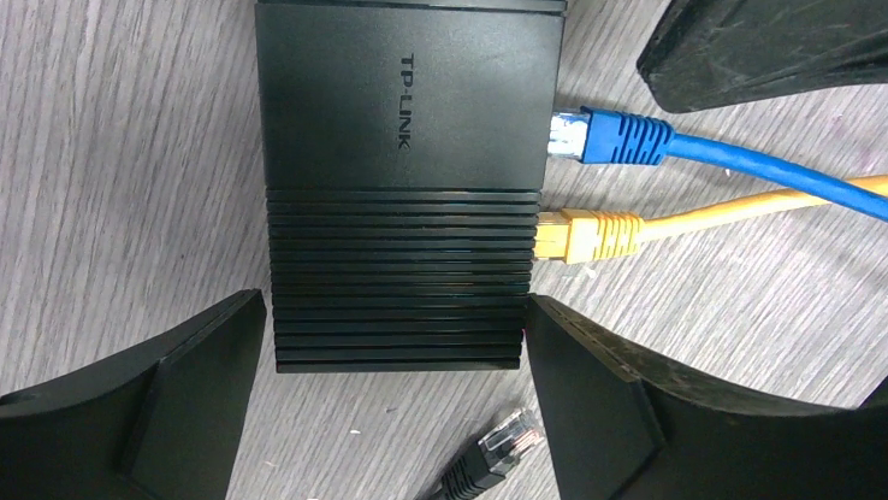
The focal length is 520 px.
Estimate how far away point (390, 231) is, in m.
0.12
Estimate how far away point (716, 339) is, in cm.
17.7
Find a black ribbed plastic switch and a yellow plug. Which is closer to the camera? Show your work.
Black ribbed plastic switch: at (410, 34), depth ≈ 10.7 cm
Yellow plug: at (580, 235), depth ≈ 13.8 cm
Comparison: 10.7 < 13.8
Closer: black ribbed plastic switch
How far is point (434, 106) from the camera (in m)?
0.11
